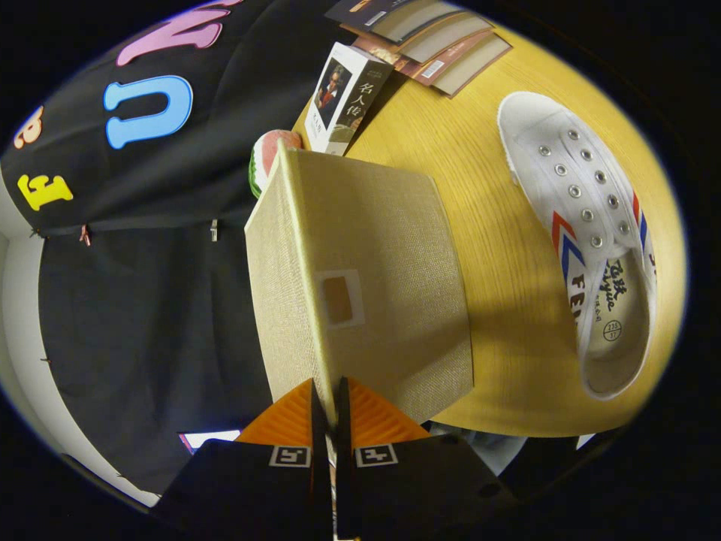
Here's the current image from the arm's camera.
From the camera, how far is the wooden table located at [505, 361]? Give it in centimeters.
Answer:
21.5
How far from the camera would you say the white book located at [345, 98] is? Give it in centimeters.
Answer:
27.4
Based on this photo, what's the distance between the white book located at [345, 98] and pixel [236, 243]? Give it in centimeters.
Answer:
101.9
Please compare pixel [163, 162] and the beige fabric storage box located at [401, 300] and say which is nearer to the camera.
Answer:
beige fabric storage box located at [401, 300]
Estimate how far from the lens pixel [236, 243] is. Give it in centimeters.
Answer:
109.3
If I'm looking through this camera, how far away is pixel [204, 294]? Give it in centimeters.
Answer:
95.9
